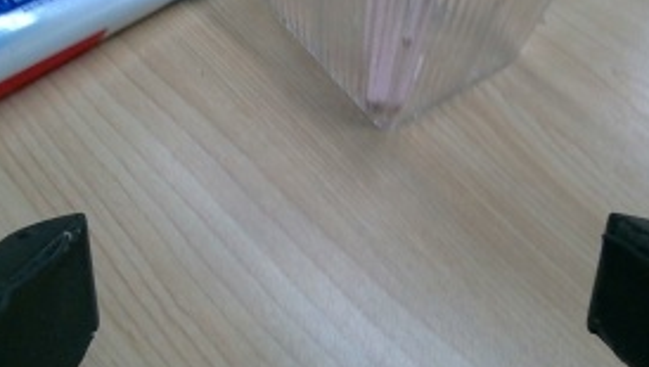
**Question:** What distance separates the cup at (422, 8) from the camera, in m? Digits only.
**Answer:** 0.159

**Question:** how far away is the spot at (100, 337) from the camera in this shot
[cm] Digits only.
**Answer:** 16.7

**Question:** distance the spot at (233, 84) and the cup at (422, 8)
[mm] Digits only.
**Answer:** 96

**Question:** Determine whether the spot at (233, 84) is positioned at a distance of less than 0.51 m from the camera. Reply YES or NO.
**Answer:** YES.

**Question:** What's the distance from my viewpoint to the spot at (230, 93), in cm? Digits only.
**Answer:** 22.2

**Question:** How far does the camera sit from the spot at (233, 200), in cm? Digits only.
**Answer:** 19.6

